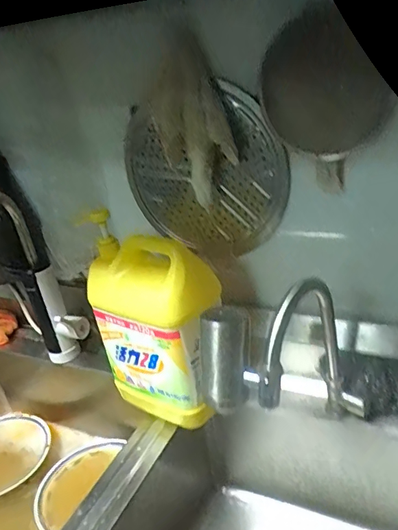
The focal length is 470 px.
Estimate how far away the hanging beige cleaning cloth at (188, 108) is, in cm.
63.3
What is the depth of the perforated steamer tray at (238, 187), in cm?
69.1
